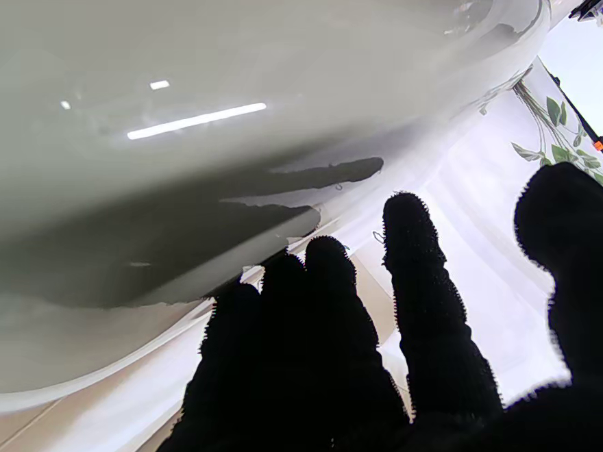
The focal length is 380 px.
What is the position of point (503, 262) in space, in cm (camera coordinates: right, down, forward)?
(37.5, 6.8, 65.1)

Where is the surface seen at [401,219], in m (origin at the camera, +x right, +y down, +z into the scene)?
(0.032, -0.002, 0.114)

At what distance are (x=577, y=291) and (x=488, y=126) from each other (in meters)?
0.972

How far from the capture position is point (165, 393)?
15.15 inches

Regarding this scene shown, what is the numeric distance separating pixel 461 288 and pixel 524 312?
12.9 cm

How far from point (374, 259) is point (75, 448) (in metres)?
0.394

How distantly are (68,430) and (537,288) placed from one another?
2.320 ft

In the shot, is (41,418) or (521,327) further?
(521,327)

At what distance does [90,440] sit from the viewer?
0.354 m

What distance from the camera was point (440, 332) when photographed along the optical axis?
9.9 centimetres

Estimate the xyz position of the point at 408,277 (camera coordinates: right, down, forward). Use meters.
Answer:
(0.032, 0.015, 0.107)

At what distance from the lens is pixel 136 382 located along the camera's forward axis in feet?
1.243

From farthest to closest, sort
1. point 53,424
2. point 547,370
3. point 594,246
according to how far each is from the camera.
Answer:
point 547,370 > point 53,424 > point 594,246

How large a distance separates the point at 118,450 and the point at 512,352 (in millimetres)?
534

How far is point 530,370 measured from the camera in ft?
1.786

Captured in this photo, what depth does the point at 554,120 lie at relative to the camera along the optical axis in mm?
1067

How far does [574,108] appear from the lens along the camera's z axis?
114.2 centimetres

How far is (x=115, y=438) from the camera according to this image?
360 millimetres

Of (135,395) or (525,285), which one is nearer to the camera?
(135,395)

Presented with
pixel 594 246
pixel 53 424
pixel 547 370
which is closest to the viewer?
pixel 594 246

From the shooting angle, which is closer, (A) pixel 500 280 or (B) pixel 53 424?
(B) pixel 53 424

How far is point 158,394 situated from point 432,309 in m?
0.358

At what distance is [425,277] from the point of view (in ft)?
0.347
